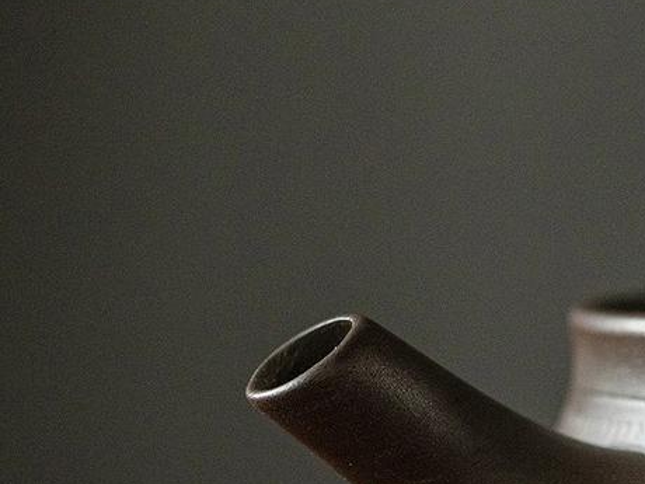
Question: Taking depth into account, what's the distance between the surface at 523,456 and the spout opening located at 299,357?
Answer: 0.9in

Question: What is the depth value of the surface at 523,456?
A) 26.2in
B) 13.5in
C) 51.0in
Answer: B)

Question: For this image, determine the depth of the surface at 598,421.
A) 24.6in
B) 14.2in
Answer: B)

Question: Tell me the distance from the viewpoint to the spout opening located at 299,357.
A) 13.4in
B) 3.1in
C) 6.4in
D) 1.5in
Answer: A)

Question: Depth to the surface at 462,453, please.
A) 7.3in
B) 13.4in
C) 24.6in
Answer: B)

